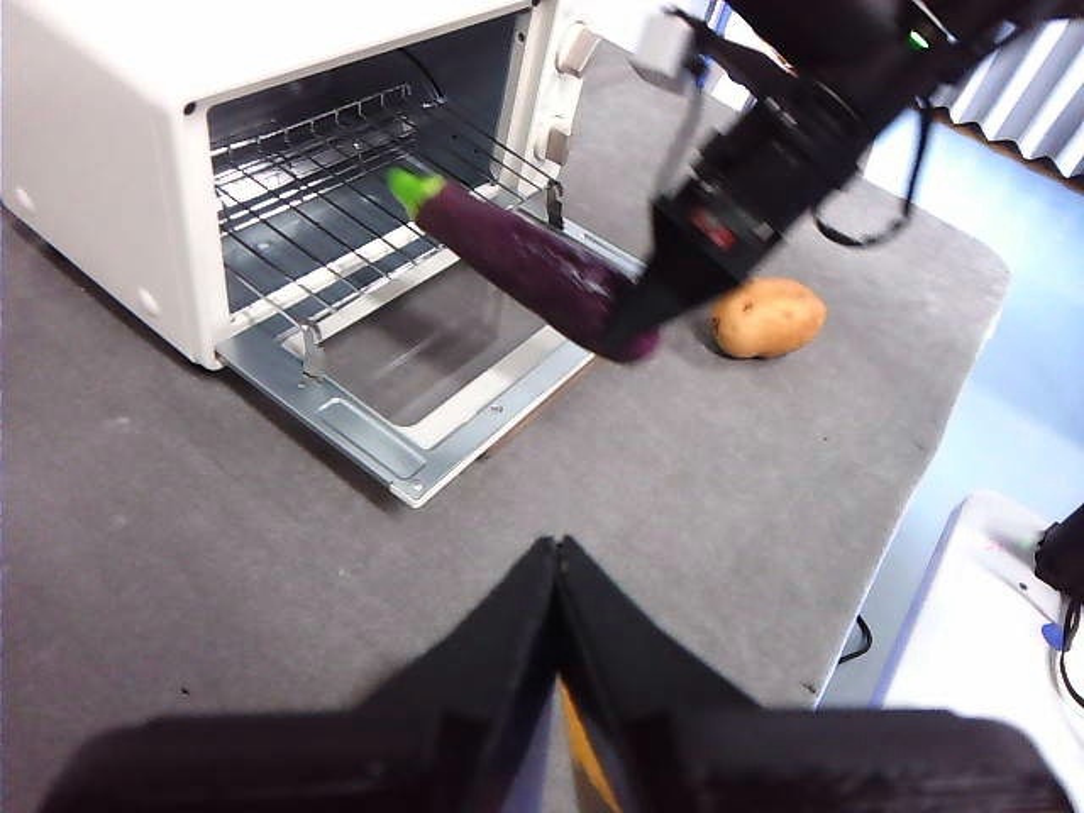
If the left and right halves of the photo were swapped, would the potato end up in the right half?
no

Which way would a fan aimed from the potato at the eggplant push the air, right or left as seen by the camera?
left

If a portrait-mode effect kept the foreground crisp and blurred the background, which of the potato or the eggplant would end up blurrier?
the potato

